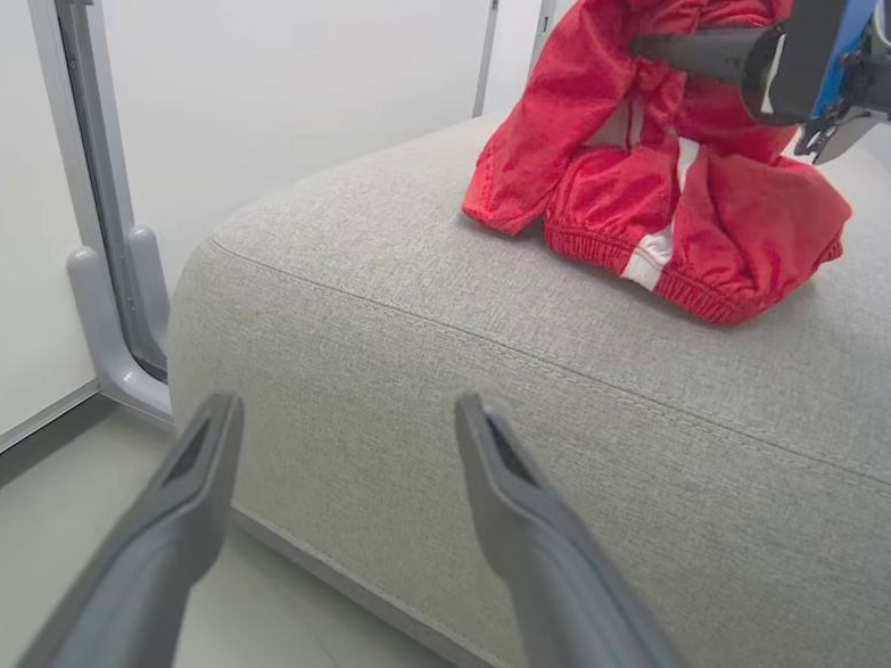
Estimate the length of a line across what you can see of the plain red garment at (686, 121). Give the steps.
Actual span ≈ 16.7 cm
Edge pixels: (539, 58), (826, 181)
Span in the image = sqrt((826 - 539)^2 + (181 - 58)^2) = 312 px
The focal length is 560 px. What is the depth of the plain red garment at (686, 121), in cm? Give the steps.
Depth = focal length * actual span / span in the image = 560 * 16.7 / 312 = 30.0 cm
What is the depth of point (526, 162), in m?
0.336
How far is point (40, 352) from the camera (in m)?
0.599
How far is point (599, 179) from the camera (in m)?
0.305
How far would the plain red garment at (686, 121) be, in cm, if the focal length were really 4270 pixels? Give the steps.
Depth = focal length * actual span / span in the image = 4270 * 16.7 / 312 = 228.6 cm
